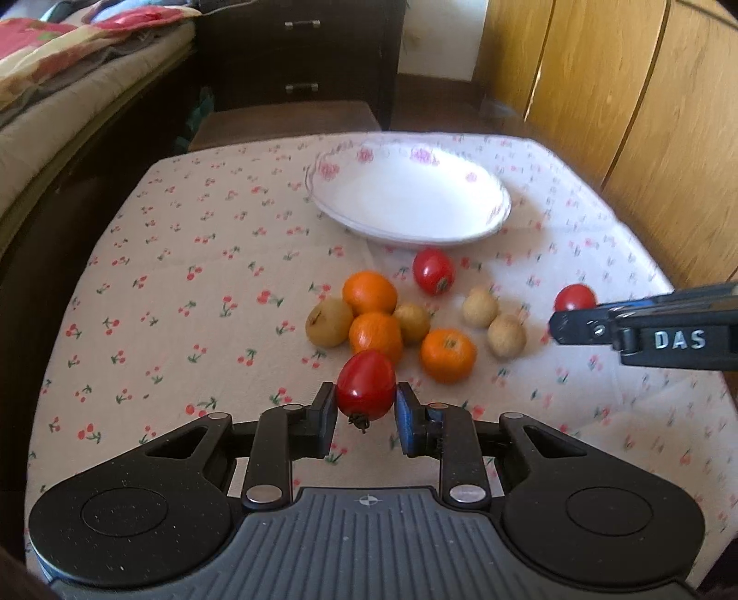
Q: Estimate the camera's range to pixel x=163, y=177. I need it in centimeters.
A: Around 34.4 centimeters.
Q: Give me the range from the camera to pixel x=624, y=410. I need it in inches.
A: Around 7.6 inches.
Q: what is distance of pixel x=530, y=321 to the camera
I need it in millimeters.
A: Around 242 millimeters.
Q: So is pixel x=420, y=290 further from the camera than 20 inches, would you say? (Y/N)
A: N.
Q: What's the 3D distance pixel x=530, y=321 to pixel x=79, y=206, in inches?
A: Around 17.7 inches.
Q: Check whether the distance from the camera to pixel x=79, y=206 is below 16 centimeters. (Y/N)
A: N.
